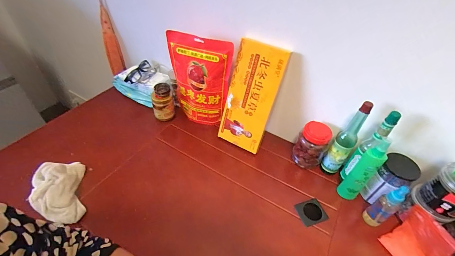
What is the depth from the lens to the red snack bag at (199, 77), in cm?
69.4
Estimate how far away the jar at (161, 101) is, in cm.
75.3
